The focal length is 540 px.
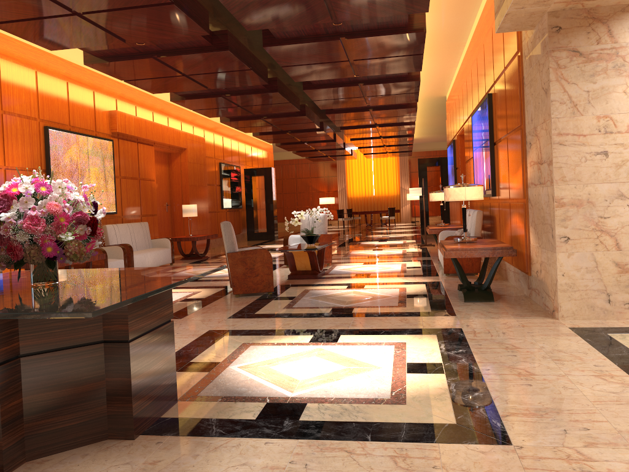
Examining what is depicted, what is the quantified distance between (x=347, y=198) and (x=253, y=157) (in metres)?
9.97

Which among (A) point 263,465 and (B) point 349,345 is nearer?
(A) point 263,465

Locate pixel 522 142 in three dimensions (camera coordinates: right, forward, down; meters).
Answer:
(2.25, 5.89, -0.77)

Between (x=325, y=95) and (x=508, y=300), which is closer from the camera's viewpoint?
(x=508, y=300)

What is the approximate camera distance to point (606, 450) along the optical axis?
2.36m

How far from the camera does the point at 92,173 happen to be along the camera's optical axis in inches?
390

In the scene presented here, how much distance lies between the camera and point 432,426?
2.69 m

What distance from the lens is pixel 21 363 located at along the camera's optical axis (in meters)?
2.50

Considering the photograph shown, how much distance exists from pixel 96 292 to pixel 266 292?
14.2ft

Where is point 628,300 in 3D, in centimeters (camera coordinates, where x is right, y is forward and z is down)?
(274, 475, 75)

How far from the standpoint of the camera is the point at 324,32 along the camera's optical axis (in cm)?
714

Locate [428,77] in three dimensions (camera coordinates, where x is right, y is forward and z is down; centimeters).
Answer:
(283, 1354, -341)

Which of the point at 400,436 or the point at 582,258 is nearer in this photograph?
the point at 400,436

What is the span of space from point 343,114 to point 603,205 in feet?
28.9

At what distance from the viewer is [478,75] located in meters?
8.93

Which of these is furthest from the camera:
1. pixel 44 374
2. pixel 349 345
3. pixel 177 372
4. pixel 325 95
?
pixel 325 95

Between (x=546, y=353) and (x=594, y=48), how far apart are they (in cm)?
271

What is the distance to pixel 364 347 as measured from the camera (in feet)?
13.9

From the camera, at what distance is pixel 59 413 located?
8.50ft

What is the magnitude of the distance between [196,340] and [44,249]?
7.05 feet

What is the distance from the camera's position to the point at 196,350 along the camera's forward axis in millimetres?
4391

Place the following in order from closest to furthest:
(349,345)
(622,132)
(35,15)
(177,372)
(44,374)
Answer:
(44,374)
(177,372)
(349,345)
(622,132)
(35,15)

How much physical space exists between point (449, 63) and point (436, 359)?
32.1 ft
